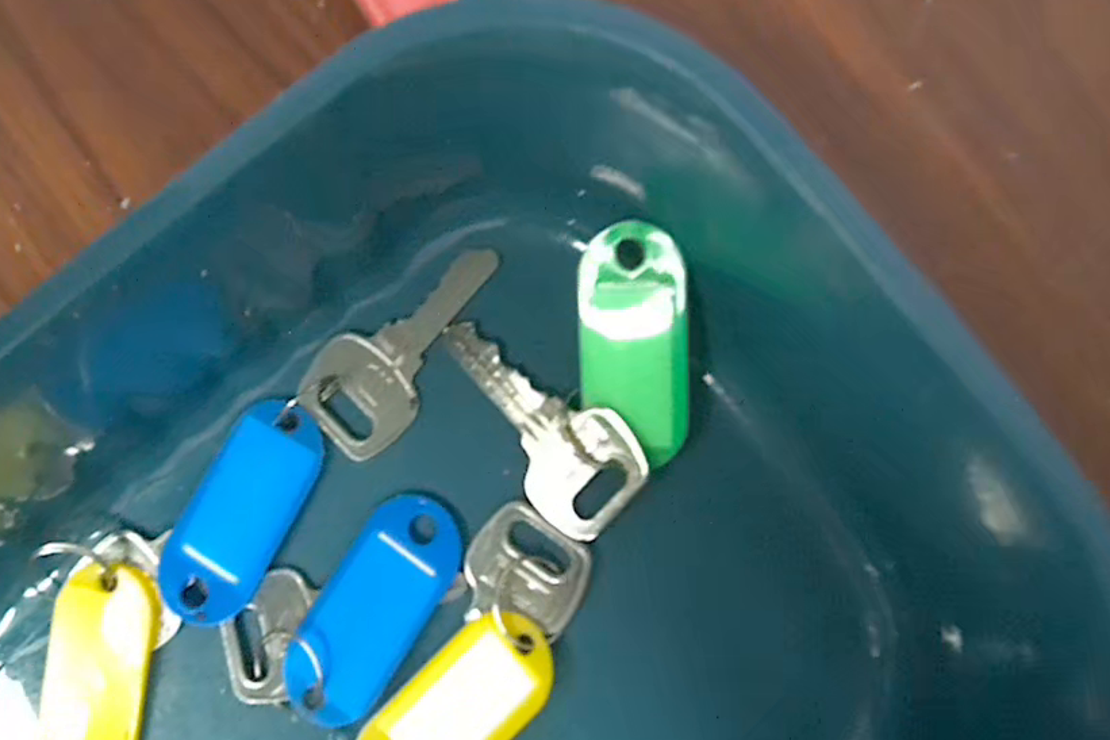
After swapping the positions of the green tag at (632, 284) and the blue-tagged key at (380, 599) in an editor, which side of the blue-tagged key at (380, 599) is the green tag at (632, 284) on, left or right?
Left.

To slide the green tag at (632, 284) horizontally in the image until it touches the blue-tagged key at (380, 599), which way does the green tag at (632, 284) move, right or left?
Left.

